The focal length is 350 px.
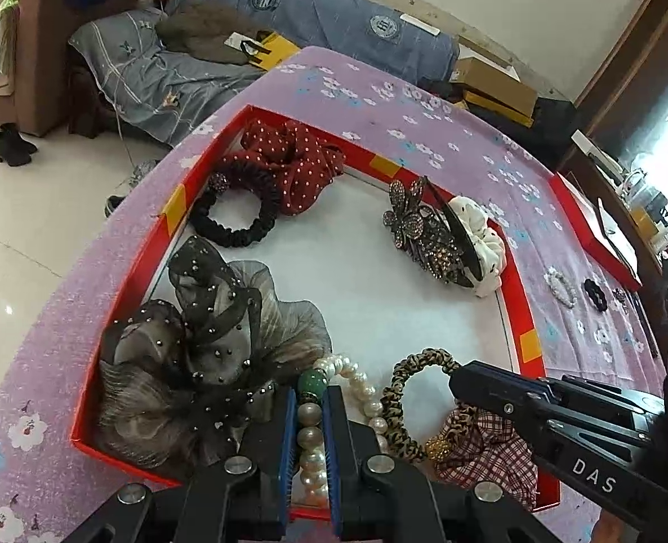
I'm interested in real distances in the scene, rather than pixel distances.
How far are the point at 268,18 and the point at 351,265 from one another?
1638 millimetres

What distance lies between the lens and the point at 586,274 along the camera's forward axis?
0.457 m

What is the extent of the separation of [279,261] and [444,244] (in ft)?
0.372

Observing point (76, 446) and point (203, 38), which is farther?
point (203, 38)

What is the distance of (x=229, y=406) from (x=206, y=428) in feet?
0.036

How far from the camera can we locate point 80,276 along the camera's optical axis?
14.8 centimetres

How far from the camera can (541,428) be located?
10.7cm

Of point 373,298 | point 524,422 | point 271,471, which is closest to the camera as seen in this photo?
point 271,471

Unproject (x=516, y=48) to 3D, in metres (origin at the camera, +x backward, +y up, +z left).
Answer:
(-1.399, 1.236, -1.003)

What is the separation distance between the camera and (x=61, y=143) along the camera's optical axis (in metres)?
1.175

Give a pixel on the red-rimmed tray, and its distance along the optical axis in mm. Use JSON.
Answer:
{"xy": [516, 292], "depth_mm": 272}

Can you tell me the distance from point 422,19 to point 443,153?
4.998ft

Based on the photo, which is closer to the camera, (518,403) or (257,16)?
(518,403)

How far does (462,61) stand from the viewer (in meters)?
1.210

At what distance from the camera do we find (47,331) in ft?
0.405

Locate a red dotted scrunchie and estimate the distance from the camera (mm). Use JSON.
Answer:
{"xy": [296, 156], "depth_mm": 225}

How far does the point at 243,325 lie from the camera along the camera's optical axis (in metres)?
0.110

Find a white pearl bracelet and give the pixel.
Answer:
(358, 376)

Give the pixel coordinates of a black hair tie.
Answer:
(234, 213)

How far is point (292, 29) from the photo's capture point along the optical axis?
1322 mm

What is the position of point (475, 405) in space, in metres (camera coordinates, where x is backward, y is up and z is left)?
(-0.157, -0.066, -0.073)

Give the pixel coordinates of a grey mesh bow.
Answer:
(212, 337)
